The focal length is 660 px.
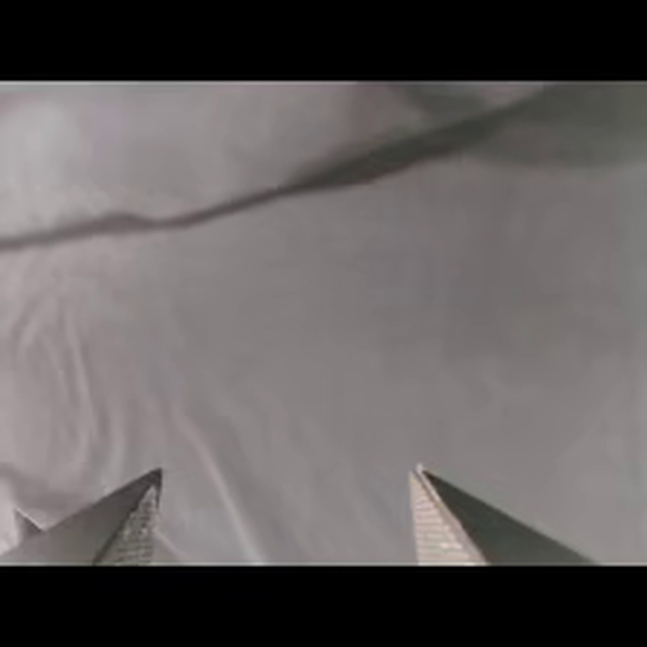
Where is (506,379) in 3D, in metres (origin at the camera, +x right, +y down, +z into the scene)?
(0.073, 0.007, 0.214)

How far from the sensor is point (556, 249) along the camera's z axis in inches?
7.61

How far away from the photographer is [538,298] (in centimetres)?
20.0

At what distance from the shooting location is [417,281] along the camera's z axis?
227 mm

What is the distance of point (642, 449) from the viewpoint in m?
0.190

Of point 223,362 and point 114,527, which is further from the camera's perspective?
point 223,362

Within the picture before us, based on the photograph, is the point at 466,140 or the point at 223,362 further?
the point at 223,362

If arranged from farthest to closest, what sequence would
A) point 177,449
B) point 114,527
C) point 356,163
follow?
point 177,449 → point 356,163 → point 114,527

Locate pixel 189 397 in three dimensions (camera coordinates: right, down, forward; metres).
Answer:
(-0.047, 0.019, 0.336)

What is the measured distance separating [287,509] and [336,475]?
4.0 centimetres

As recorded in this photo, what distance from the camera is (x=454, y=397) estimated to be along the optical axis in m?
0.229

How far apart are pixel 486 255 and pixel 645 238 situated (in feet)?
0.146

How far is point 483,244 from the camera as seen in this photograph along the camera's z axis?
0.207 metres

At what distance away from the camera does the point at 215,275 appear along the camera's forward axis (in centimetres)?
30.0

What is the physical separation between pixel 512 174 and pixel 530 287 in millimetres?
34

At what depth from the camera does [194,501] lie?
0.355 m

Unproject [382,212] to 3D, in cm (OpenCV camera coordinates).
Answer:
(3.5, -5.1, 23.0)

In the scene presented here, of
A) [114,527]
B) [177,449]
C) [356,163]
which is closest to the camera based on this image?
[114,527]

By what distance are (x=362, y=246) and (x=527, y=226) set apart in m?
0.061

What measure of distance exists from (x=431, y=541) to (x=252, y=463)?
0.483 ft

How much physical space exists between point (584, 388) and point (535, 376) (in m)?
0.015

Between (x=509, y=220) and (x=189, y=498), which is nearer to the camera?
(x=509, y=220)

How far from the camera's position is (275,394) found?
11.49 inches
